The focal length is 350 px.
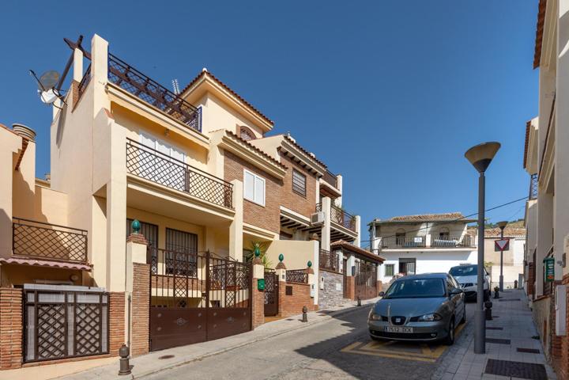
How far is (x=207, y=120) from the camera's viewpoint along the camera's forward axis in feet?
53.4

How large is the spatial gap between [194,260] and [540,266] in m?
12.2

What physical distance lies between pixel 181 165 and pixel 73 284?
5.13 m

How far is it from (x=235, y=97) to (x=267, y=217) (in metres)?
6.19

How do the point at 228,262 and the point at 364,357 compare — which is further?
the point at 228,262

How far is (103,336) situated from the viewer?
829 cm

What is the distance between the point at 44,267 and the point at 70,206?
2997 mm

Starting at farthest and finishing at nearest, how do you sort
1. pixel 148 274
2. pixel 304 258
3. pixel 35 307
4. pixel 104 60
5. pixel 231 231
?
pixel 304 258 > pixel 231 231 > pixel 104 60 > pixel 148 274 > pixel 35 307

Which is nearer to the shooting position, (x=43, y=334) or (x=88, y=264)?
(x=43, y=334)

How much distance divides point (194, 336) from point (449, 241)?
33415 mm

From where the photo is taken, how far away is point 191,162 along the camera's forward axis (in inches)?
581

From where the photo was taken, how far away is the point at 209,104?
16641 mm

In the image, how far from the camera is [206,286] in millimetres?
10523

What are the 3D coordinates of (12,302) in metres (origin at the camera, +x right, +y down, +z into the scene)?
(-5.47, 2.25, 7.02)

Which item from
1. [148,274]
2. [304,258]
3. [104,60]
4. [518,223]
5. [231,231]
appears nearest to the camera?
[148,274]

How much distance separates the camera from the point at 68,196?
12438mm

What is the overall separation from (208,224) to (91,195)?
4913 millimetres

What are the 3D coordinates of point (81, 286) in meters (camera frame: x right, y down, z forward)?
(-4.80, 2.29, 8.28)

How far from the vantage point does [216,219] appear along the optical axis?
13.9m

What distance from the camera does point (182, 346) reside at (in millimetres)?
9555

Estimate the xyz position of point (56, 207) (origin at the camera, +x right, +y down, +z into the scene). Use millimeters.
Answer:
(-7870, 614, 12070)

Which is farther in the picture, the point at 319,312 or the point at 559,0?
the point at 319,312

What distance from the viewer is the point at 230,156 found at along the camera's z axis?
1557 centimetres
